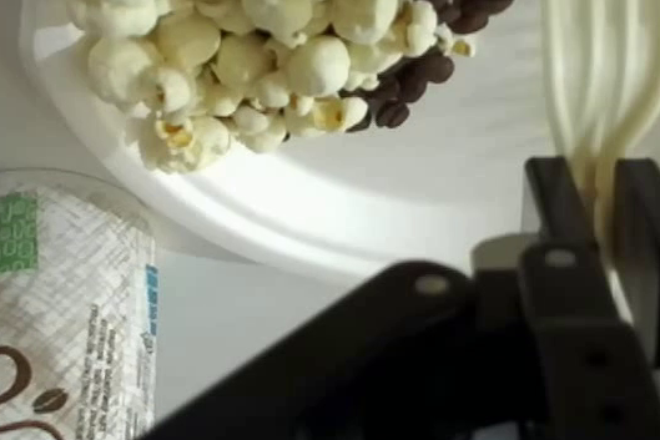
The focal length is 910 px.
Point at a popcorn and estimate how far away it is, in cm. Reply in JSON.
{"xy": [317, 67], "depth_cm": 19.3}
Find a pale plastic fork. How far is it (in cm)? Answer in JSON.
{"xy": [610, 21], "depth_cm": 17.0}
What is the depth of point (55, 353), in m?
0.225
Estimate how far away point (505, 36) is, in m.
0.229
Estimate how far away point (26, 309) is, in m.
0.230
